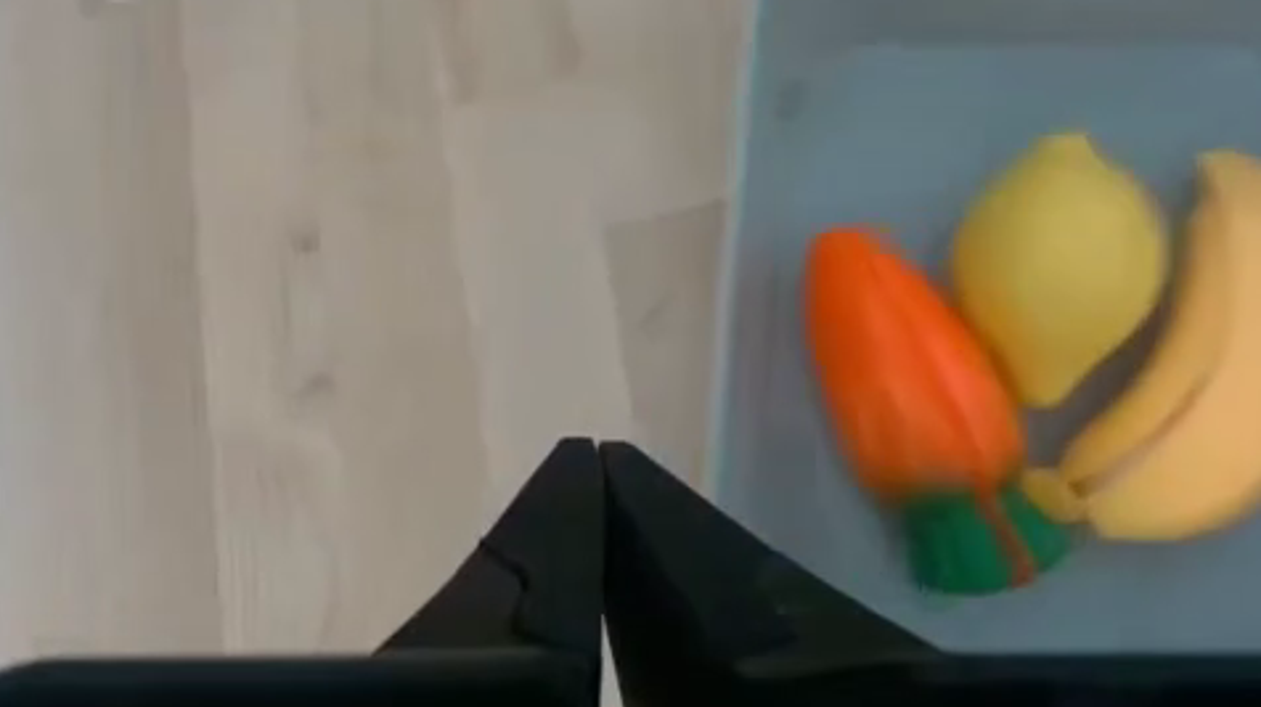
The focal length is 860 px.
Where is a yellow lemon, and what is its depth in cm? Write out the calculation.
Pixel: (1055, 260)
Edge pixels: (981, 193), (1125, 337)
Apparent size = sqrt((1125 - 981)**2 + (337 - 193)**2) = 204 px
Actual size ~ 4.4 cm
Distance from the camera = focal length * actual size / apparent size = 860 * 4.4 / 204 = 18.5 cm
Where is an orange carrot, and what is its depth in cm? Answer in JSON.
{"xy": [915, 393], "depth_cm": 19.4}
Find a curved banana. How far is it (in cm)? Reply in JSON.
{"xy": [1214, 364], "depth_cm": 18.1}
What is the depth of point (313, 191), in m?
0.285
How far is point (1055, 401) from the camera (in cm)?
19.3
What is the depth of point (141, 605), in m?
0.281
